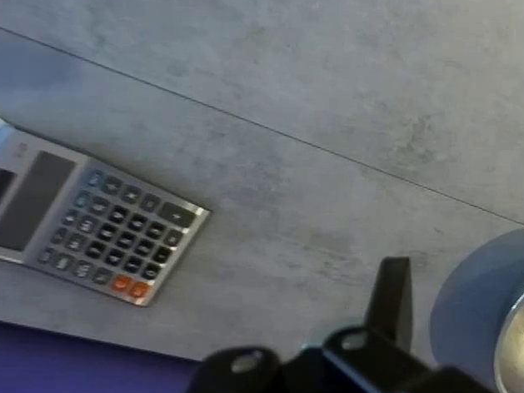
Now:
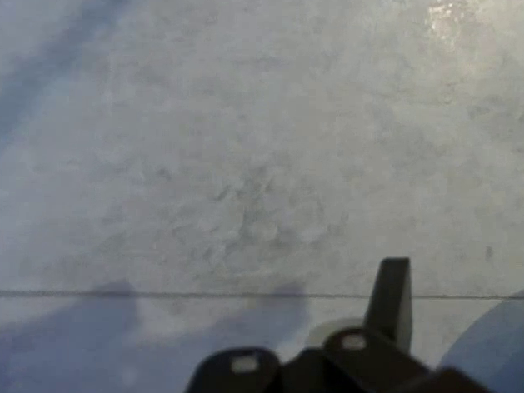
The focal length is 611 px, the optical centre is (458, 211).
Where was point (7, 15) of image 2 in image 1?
[343, 7]
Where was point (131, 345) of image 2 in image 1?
[337, 183]
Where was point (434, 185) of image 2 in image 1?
[513, 152]
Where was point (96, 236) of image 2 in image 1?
[341, 125]
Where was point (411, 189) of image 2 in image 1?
[500, 150]
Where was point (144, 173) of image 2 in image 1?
[374, 101]
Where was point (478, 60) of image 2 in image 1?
out of view
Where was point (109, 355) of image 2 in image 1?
[326, 184]
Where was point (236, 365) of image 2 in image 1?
on the gripper
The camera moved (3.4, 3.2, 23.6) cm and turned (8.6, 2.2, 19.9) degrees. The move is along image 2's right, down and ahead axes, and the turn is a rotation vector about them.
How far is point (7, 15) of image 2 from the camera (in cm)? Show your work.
Match in image 1: (343, 7)
Lens distortion: small
Corrected for the turn = (343, 7) rotated by (-8.6, -2.2, -19.9) degrees = (277, 155)
Disparity in x = 277 - 7 = 270 px
Pixels from centre = 277 - 458 = -181 px
Depth = (focal length * move right - pixels from centre * move ahead) / disparity = (611 * 3.4 - (-181) * 23.6) / 270 = (2077.4 - (-4271.6)) / 270 = 6349 / 270 = 23.5 cm
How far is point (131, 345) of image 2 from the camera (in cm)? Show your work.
Match in image 1: (337, 183)
Lens distortion: small
Corrected for the turn = (337, 183) rotated by (-8.6, -2.2, -19.9) degrees = (325, 321)
Disparity in x = 325 - 131 = 194 px
Pixels from centre = 325 - 458 = -133 px
Depth = (focal length * move right - pixels from centre * move ahead) / disparity = (611 * 3.4 - (-133) * 23.6) / 194 = (2077.4 - (-3138.8)) / 194 = 5216.2 / 194 = 26.9 cm
